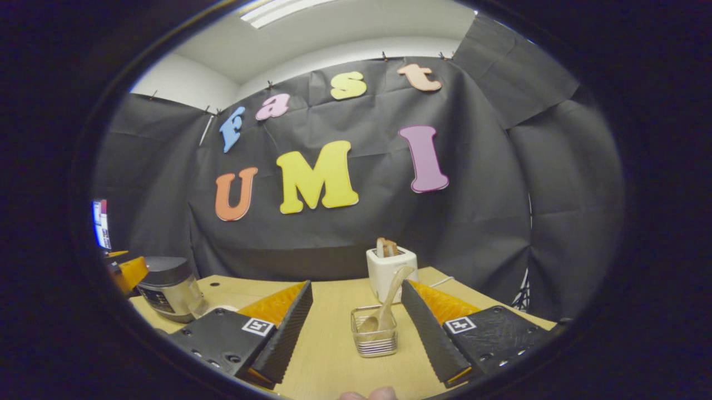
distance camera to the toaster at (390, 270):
18.8 inches
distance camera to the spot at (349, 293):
23.5 inches
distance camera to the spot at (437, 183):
25.6 inches
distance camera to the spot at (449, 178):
25.7 inches
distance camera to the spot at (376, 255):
22.4 inches
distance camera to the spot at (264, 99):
35.0 inches
